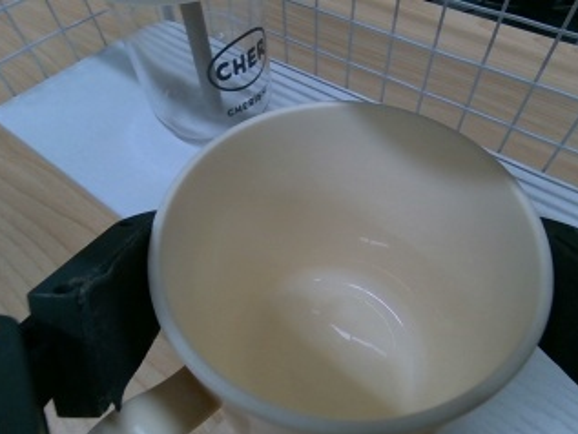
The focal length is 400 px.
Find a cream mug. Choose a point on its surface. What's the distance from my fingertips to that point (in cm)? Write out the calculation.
Where the fingertips would meet: pixel (336, 249), depth ≈ 11.2 cm
Cream mug: pixel (349, 274), depth ≈ 14.5 cm
Ahead = object depth − fingertip depth = 14.5 − 11.2 = 3.3 cm
Right of the fingertips ≈ 0.7 cm
Down from the fingertips ≈ 1.2 cm
Straight-line distance = √(ahead² + right² + down²) = √(3.3² + 0.7² + 1.2²) = 3.6 cm
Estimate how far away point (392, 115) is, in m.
0.105
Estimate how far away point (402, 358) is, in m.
0.125
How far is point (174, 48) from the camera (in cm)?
17.6
